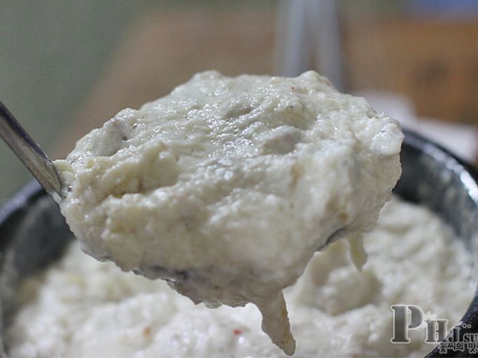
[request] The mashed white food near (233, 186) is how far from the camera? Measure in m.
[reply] 0.276 m
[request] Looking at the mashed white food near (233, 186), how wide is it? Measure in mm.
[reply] 90 mm
